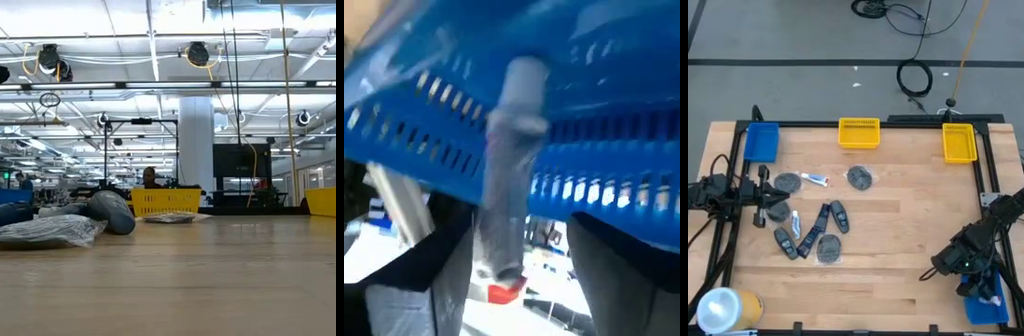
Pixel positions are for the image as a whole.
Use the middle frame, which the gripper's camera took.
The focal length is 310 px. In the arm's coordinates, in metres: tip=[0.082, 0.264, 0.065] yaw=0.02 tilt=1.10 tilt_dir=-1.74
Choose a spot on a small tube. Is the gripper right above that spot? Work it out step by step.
Small tube: at (507, 168)
Where the gripper would land: (518, 222)
Gap right in the picture ≈ -0.011 m
Gap up in the picture ≈ 0.007 m
Picture right, in the arm's axes = (cos(yaw), sin(yaw)) = (cos(0.02), sin(0.02)) = (1.000, 0.020)
Picture up, in the arm's axes = (-sin(yaw), cos(yaw)) = (-0.020, 1.000)
Move = gap right × picture right + gap up × picture up = -0.011 × (1.000, 0.020) + 0.007 × (-0.020, 1.000) = (-0.011, 0.007) m
Target = tip + move = (0.082, 0.264) + (-0.011, 0.007) = (0.071, 0.271) m
Length of the move = √((-0.011)² + 0.007²) = 0.013 m
Lined up (within 0.02 m)? 0.013 < 0.02, so yes
